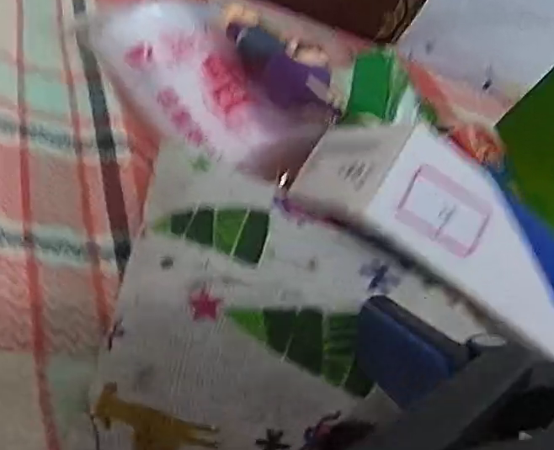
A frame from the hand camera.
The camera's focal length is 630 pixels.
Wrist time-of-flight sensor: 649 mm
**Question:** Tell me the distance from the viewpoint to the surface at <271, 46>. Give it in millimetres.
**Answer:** 246mm

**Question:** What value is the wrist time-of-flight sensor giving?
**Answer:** The wrist time-of-flight sensor reads 649 mm.

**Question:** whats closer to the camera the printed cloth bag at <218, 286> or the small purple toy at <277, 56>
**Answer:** the printed cloth bag

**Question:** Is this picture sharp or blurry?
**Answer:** It is rather blurry, especially toward the top.

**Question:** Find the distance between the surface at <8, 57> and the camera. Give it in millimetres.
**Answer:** 232mm

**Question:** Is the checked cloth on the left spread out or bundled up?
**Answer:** Spread out

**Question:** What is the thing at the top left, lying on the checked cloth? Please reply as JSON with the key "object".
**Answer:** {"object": "white plastic packet with pink-red printing"}

